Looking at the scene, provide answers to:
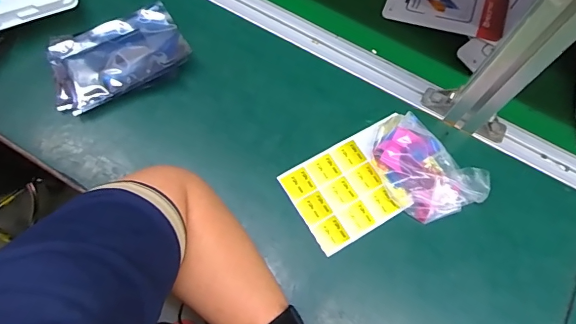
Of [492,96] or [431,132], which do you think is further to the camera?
[431,132]

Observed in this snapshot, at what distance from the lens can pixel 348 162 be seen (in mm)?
450

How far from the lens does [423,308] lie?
39.9 cm

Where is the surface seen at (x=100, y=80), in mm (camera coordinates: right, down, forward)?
(-217, -94, 450)

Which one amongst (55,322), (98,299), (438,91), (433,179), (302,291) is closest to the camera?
(55,322)

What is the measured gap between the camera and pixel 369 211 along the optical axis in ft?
1.41

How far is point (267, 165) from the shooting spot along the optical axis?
44.6 cm

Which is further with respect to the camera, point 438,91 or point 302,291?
point 438,91

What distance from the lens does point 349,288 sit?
399mm

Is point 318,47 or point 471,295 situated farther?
point 318,47

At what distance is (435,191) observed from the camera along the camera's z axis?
0.43m

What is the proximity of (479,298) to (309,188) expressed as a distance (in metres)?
0.21

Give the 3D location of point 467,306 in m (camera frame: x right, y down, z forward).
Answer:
(0.185, 0.149, 0.402)

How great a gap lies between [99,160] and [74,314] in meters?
0.27

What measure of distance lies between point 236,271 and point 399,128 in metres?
0.25

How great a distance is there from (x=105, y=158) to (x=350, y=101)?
0.967 ft

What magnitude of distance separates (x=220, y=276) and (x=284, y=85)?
9.78 inches

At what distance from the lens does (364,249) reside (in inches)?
16.36

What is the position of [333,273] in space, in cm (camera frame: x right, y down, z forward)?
(4.7, 11.6, 40.3)

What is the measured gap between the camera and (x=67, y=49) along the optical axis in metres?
0.46

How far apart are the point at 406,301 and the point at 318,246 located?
0.344 ft

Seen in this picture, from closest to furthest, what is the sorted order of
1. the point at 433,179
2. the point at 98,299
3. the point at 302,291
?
the point at 98,299
the point at 302,291
the point at 433,179

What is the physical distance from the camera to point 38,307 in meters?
0.18
